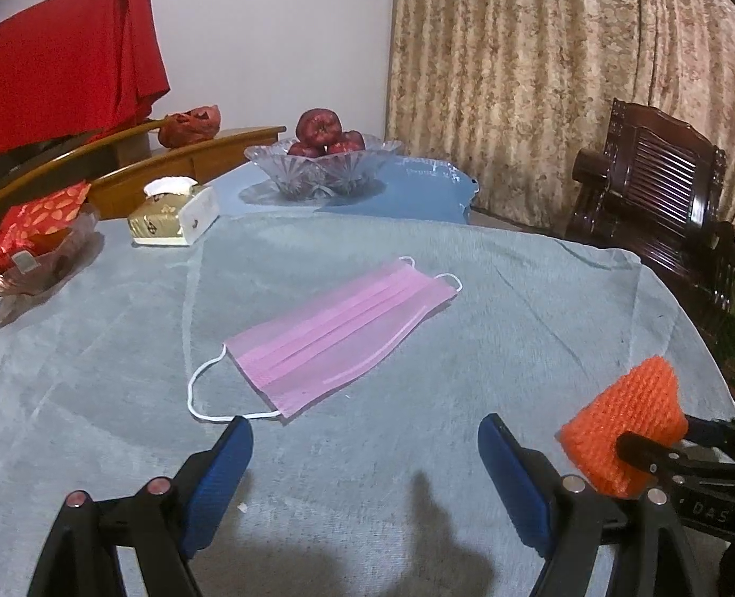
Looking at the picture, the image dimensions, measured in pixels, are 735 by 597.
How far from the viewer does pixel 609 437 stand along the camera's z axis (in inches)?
5.62

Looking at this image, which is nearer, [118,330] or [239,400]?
[239,400]

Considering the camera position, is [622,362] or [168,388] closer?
[168,388]

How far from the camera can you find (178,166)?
0.93m

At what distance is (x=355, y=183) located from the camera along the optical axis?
500 mm

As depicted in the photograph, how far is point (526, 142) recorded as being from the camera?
5.452 feet

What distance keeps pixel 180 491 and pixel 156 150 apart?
57.65 inches

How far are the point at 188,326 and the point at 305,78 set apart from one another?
6.226ft

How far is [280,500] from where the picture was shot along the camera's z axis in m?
0.13

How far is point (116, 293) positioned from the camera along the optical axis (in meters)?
0.28

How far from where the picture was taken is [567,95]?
4.427 feet

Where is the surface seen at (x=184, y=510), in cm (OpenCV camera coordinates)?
(-4.5, 5.0, 5.8)

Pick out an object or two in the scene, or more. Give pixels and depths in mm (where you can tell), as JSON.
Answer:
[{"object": "cut-glass bowl", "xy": [323, 172]}, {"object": "pink mask", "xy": [339, 339], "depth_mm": 227}, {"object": "carved dark-wood armchair", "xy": [653, 190]}, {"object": "red cloth", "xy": [46, 63]}, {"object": "gold-and-white tissue box", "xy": [174, 214], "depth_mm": 351}]

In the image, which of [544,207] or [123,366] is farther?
[544,207]

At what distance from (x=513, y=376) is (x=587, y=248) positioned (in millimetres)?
260

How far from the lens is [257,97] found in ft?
4.72

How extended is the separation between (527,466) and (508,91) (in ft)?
7.09

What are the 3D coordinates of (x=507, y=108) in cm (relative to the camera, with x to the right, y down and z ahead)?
(85.1, -119.1, 162.8)
